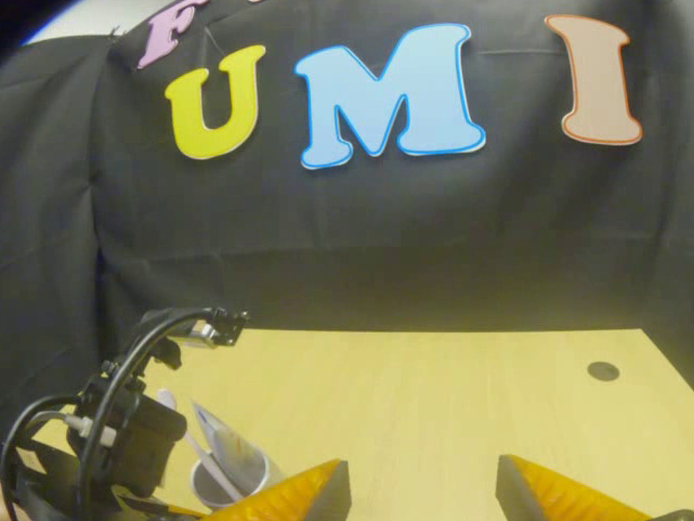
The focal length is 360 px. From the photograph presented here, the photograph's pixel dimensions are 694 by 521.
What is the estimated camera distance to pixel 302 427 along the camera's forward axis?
394mm

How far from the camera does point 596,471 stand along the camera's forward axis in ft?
0.710

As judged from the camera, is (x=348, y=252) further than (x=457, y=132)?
Yes

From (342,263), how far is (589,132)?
509 mm

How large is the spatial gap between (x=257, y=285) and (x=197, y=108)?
0.520 meters

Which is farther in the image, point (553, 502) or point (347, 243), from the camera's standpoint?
point (347, 243)

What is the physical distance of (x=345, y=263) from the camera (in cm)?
66.3

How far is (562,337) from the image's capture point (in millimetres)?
498

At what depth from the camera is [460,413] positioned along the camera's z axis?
372mm

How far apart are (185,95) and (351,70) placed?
45.4 cm

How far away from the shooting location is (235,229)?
2.449ft

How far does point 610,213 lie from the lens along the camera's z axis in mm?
435

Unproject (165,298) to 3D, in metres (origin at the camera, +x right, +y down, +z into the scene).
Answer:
(-0.512, 0.093, 0.870)

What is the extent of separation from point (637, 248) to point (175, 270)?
1.010m

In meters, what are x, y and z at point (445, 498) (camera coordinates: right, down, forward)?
(0.082, 0.252, 0.243)

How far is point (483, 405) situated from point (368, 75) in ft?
2.081

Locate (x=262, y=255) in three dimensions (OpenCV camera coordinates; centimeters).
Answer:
(-18.3, -1.7, 73.6)

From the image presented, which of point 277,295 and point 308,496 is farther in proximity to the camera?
point 277,295

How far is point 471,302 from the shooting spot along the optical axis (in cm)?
57.8

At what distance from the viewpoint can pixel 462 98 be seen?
48.5 centimetres

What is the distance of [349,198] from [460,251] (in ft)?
0.744

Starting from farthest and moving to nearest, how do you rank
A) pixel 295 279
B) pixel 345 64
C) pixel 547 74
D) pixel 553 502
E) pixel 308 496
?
1. pixel 295 279
2. pixel 345 64
3. pixel 547 74
4. pixel 308 496
5. pixel 553 502

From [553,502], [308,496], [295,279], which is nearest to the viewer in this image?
[553,502]
